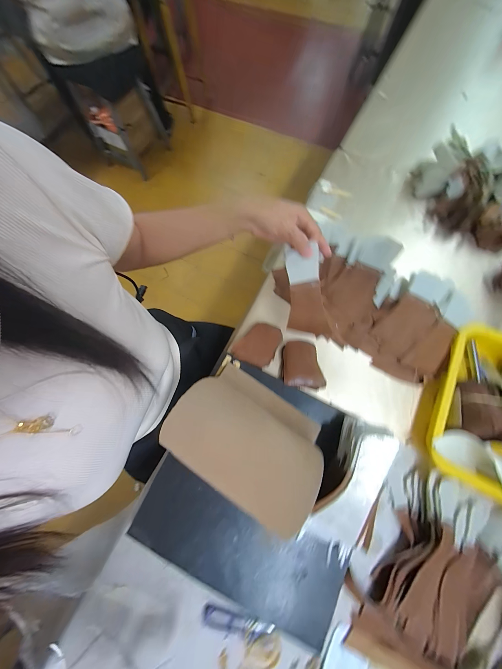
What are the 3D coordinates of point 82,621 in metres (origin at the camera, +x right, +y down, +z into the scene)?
(-0.235, 0.401, 0.319)

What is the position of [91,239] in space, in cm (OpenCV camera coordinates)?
(-13.6, -8.1, 19.5)

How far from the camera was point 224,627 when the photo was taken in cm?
31.8

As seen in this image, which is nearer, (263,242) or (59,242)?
(59,242)

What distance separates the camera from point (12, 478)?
16.7 cm

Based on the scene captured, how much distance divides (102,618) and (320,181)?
0.878 metres

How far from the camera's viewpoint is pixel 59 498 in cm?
19.5

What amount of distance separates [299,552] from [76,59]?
1.858 meters

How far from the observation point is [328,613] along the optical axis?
12.08 inches

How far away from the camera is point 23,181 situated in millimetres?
143

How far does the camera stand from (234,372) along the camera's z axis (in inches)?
15.40

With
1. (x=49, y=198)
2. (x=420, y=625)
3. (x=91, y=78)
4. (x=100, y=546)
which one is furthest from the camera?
(x=91, y=78)

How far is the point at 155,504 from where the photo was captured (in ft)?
1.130

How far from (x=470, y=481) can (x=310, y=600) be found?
28.5cm

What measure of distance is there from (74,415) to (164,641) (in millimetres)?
373

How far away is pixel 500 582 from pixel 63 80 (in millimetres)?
2241

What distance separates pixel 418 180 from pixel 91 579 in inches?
37.65

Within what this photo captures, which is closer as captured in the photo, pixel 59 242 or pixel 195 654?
pixel 59 242

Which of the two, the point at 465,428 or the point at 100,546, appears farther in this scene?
the point at 100,546

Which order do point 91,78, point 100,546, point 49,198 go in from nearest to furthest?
1. point 49,198
2. point 100,546
3. point 91,78

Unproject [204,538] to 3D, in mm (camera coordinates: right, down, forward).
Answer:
(-68, 297, 334)

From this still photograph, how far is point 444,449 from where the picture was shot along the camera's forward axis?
13.36 inches

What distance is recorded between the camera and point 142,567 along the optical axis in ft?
1.108
